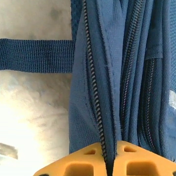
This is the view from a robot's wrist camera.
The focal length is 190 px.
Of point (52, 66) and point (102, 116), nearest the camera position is point (102, 116).
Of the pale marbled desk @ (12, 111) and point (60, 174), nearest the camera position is point (60, 174).
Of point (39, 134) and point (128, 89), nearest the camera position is point (128, 89).
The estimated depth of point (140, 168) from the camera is 7 centimetres.
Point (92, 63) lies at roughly 8 centimetres from the camera.
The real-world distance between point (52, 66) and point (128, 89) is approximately 7 centimetres.
